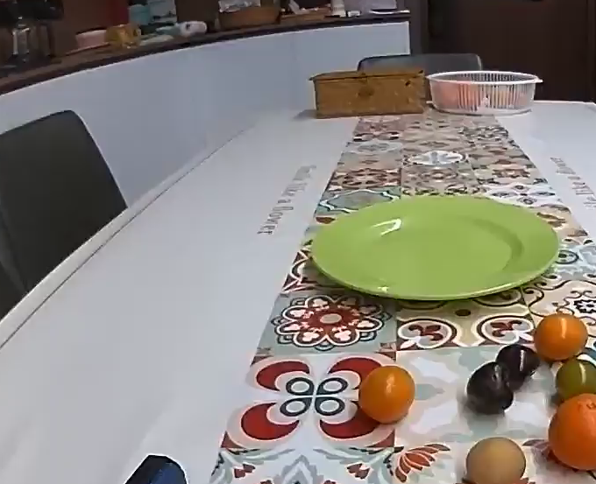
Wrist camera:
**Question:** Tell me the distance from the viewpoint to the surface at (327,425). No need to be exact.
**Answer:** 12 inches or so.

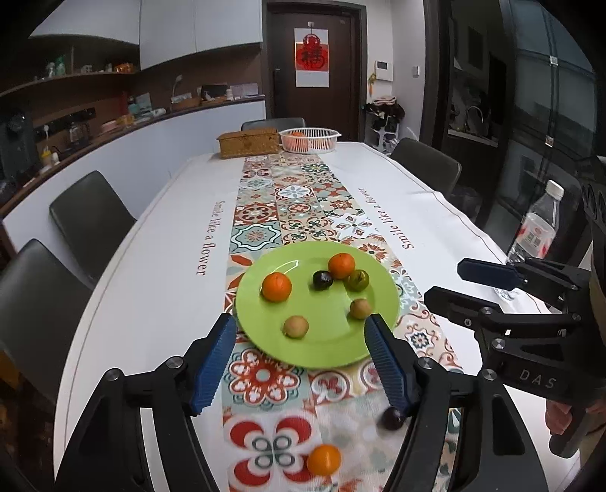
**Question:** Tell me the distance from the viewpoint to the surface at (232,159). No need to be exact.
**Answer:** 35 inches or so.

